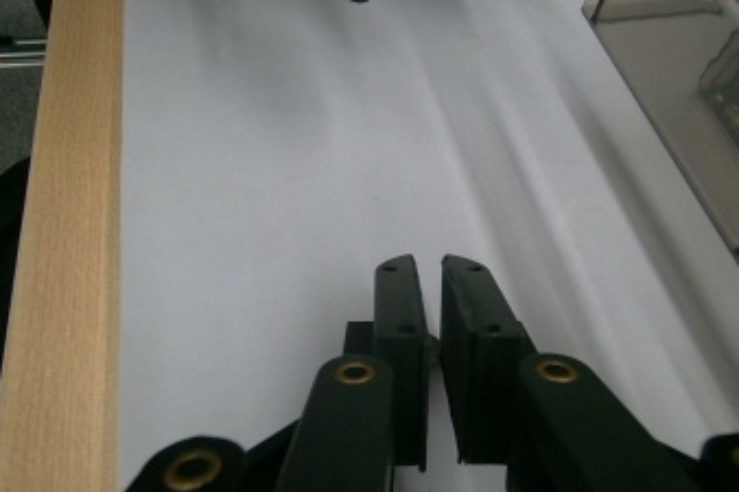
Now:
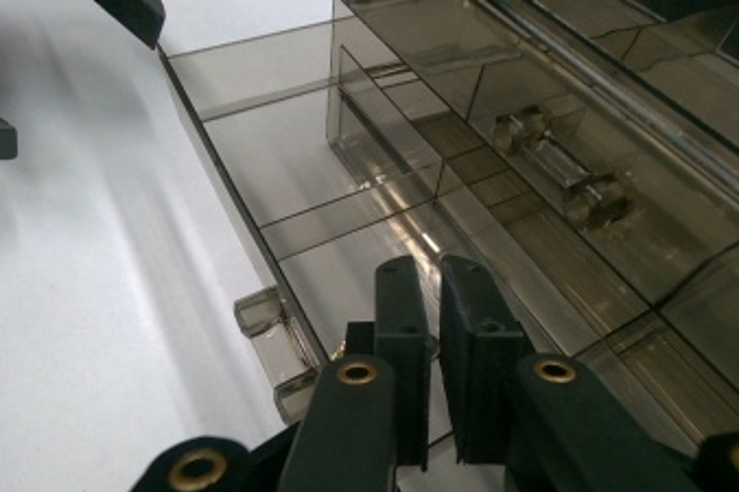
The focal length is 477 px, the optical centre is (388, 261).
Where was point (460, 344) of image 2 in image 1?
on the gripper
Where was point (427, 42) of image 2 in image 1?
out of view
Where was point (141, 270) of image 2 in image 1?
[475, 202]
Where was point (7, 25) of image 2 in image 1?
out of view
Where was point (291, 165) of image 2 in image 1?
[648, 108]
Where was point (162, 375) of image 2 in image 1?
hidden
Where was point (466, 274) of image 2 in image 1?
on the gripper
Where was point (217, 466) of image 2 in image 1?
on the gripper
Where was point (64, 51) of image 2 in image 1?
out of view
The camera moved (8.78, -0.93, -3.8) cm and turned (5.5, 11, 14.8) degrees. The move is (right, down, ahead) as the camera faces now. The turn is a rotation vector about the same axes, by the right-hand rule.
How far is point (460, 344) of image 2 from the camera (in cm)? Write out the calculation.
In image 1: it moves with the camera, so can't triangulate
Estimated depth ~ 7.8 cm
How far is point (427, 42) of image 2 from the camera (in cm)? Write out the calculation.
In image 1: out of view, so can't triangulate
Estimated depth ~ 13.9 cm
